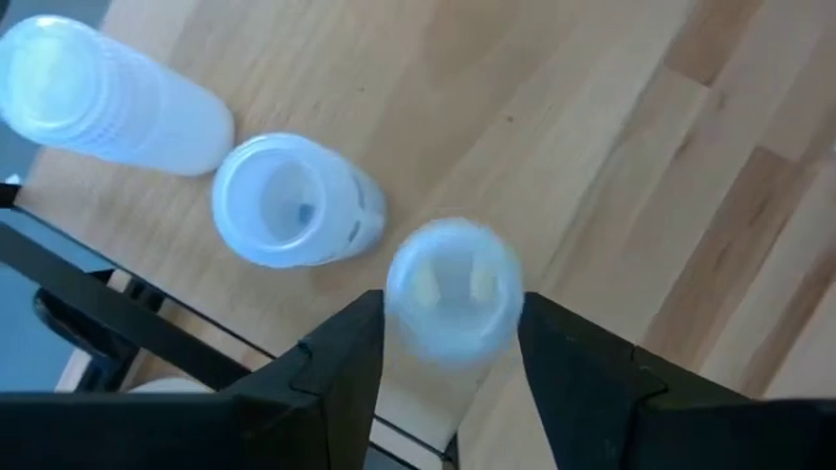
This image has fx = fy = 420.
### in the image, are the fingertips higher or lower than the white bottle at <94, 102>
lower

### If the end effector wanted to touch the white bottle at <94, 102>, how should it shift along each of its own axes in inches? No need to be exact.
4 to the left, 2 up and 1 forward

